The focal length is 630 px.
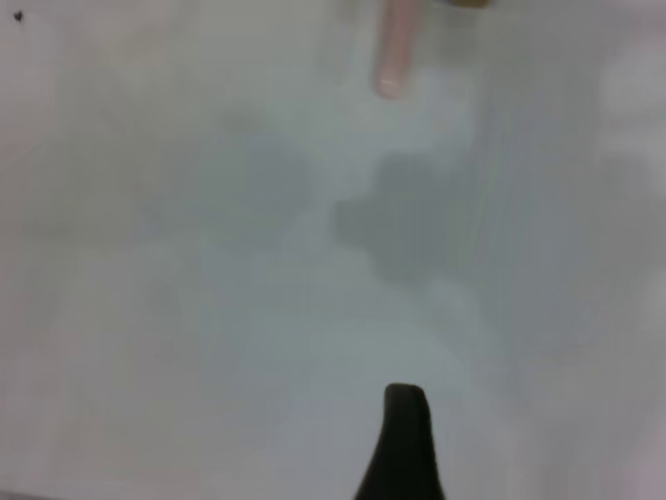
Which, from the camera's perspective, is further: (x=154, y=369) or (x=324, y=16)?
(x=154, y=369)

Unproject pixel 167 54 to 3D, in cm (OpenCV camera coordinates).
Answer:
(-7.4, -9.3, 29.5)

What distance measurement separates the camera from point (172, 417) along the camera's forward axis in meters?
0.334

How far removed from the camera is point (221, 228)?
0.309 m

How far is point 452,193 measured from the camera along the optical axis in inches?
11.71

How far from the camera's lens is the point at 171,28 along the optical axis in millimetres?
292

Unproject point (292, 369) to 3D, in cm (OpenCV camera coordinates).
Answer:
(-1.8, 5.8, 32.2)

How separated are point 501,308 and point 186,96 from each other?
7.10 inches

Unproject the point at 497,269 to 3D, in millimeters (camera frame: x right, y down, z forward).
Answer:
(81, 7, 303)

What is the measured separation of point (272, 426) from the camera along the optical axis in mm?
330

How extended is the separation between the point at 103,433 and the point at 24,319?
7.3 cm

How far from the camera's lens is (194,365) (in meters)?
0.326

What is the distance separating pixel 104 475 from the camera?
1.130ft

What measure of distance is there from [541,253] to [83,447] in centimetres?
25.7

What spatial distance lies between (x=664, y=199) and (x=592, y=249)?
3.8 centimetres

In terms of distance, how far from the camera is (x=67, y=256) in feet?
1.045

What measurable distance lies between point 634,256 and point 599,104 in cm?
7.2

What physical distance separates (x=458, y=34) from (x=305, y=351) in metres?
0.166

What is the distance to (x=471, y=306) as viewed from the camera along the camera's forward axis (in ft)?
1.010
